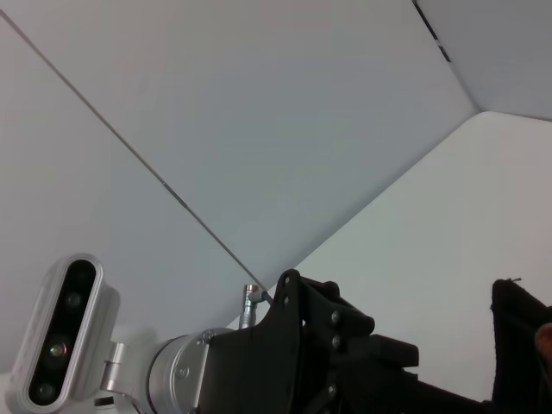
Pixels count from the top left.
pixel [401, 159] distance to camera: 0.751 metres.
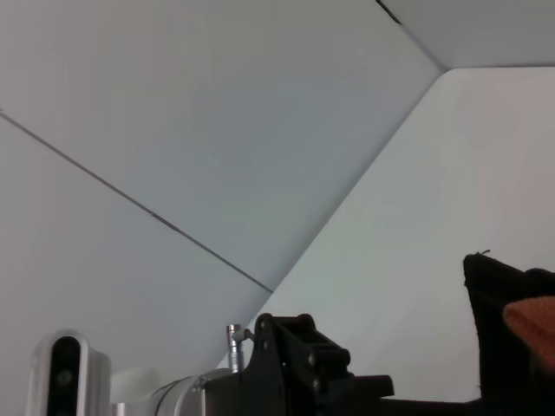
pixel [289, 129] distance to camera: 0.697 metres.
